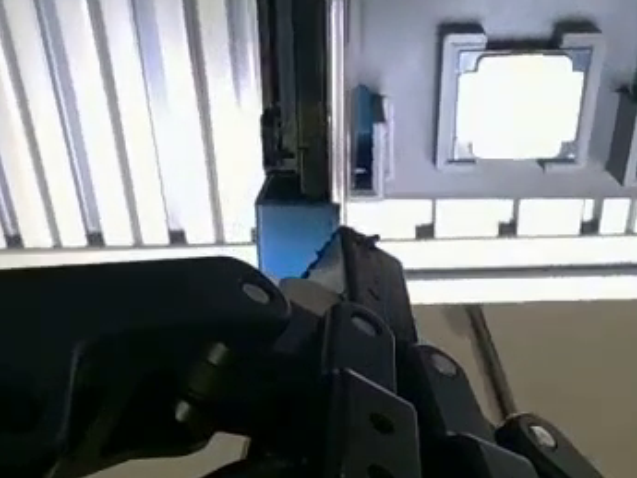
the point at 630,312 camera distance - 120.4 centimeters.
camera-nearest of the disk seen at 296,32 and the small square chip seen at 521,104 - The disk.
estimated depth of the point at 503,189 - 32.4 centimeters.
